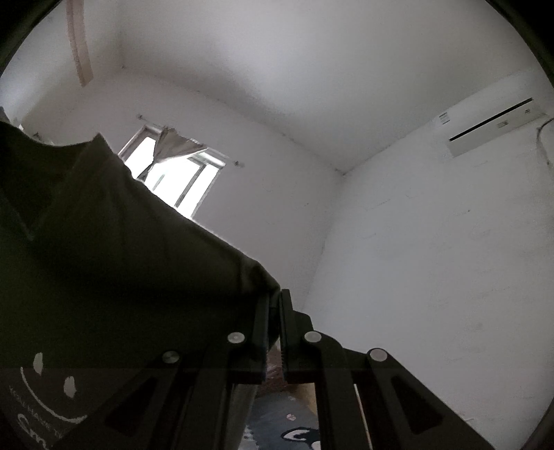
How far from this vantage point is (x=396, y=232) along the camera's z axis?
1.191 metres

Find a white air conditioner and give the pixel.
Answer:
[492,121]

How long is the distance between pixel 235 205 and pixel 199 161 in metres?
0.594

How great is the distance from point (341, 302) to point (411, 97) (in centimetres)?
167.7

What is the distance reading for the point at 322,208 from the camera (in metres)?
2.098

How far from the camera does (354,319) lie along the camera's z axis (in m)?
1.188

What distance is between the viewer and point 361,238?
1.518m

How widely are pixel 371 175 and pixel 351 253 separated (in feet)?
2.614

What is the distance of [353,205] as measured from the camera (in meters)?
1.832

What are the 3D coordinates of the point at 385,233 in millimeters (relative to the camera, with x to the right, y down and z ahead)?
(751, -46, 1288)

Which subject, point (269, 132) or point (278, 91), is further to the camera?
point (269, 132)

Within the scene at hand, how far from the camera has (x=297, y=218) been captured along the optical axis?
6.469ft

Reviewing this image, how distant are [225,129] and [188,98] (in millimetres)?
626

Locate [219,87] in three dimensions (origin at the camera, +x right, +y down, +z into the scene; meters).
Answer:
(-0.567, -1.599, 1.764)

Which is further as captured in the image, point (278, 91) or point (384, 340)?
point (278, 91)

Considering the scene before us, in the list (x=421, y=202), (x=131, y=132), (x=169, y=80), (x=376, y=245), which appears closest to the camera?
(x=421, y=202)

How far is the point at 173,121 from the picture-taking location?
5.629 feet

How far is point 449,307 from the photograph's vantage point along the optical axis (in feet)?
2.121
